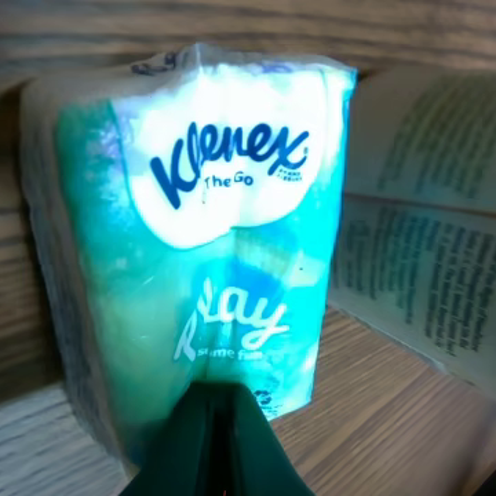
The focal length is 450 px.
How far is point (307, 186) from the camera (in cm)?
7.7
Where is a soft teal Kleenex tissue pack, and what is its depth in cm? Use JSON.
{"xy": [182, 145], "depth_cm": 6.5}
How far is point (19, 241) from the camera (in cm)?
7.8
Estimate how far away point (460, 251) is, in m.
0.077
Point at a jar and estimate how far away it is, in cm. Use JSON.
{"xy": [495, 267], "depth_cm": 7.3}
